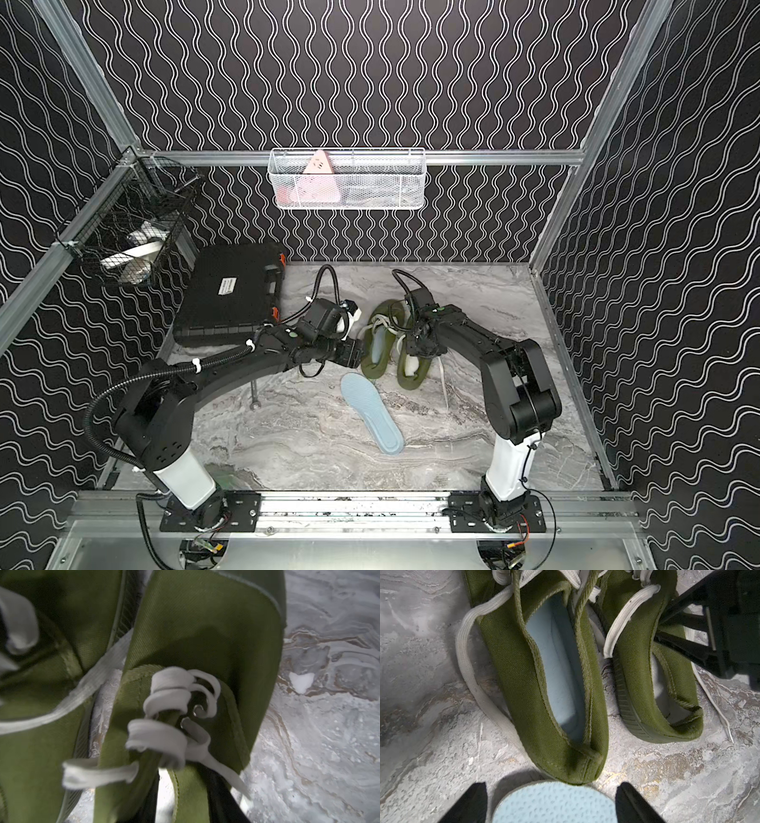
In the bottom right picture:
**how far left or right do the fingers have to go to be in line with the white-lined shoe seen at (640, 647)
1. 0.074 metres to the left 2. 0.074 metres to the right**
2. 0.074 metres to the right

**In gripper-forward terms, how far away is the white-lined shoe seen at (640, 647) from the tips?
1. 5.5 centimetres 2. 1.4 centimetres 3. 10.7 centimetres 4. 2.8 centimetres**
3. 10.7 centimetres

